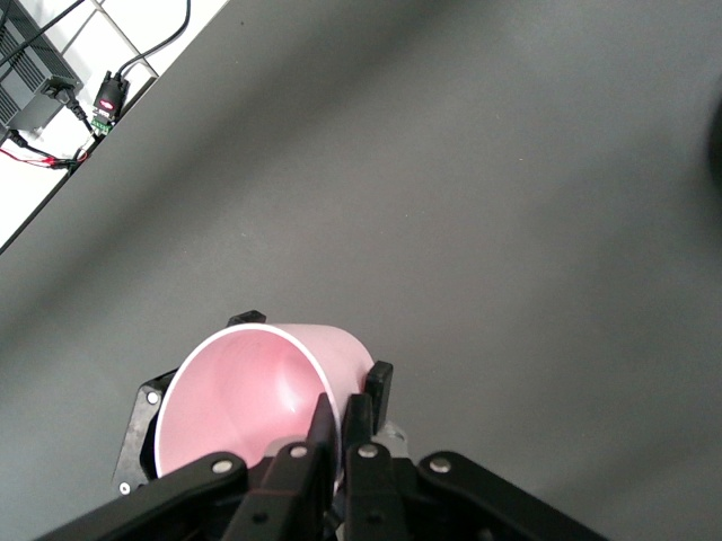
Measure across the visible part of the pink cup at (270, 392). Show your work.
Real size: about 8.1 cm
Endpoints: (161, 404), (362, 382)
Apparent size = sqrt((362 - 161)^2 + (404 - 382)^2) = 202 px
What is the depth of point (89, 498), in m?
0.836
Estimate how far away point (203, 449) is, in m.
0.186
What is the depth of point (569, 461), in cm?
65.3
